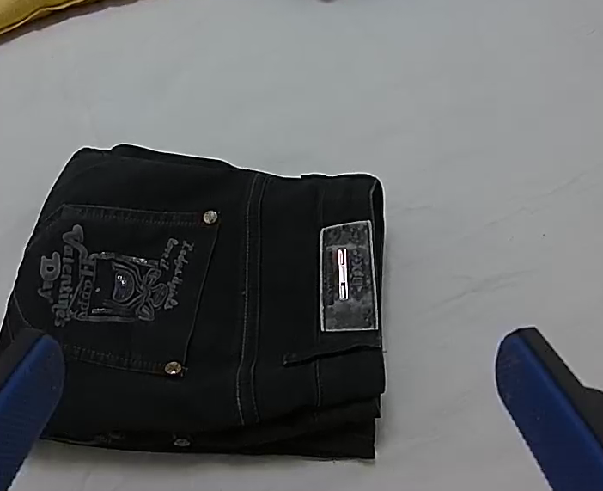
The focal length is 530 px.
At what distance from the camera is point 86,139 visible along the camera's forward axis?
0.467m

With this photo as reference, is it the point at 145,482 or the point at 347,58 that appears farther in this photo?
the point at 347,58

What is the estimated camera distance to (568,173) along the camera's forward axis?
427mm

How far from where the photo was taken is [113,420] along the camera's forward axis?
0.238 metres

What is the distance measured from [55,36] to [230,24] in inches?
9.81

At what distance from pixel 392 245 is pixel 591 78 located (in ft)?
1.237

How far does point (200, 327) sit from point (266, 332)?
0.032 metres

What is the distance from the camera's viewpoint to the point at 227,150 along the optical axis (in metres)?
0.453

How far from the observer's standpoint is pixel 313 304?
261 mm

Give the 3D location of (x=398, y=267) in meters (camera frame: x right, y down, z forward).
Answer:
(0.067, 0.016, 0.363)

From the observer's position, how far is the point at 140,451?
10.65 inches

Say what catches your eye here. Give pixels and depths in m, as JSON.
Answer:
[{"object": "folded pants", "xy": [209, 300], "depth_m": 0.262}]

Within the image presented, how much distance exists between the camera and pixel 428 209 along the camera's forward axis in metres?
0.401

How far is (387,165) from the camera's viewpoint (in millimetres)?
436

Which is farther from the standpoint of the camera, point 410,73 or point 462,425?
point 410,73

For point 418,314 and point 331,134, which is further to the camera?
point 331,134

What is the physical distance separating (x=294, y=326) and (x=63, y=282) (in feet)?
0.393

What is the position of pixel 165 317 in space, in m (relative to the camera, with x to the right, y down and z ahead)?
(-0.066, 0.036, 0.254)
